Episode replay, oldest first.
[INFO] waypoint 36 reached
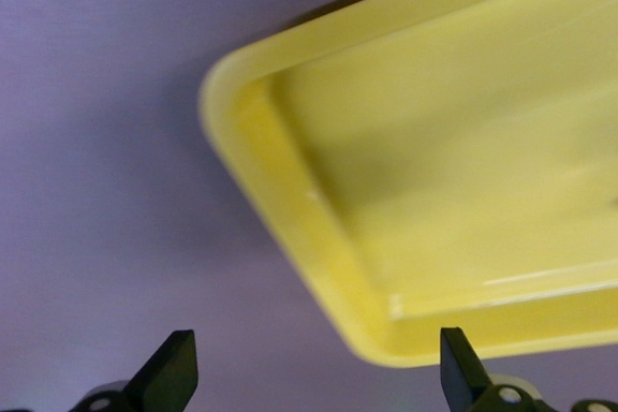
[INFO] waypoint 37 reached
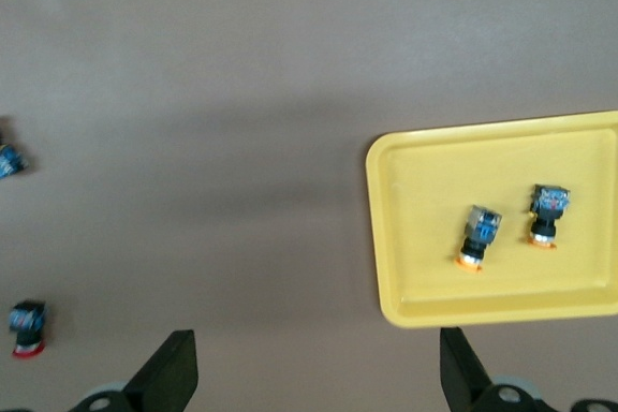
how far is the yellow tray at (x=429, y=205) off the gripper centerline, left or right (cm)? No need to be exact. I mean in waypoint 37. right by 12
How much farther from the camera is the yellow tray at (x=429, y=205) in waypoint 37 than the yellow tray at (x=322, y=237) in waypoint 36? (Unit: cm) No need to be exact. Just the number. 29
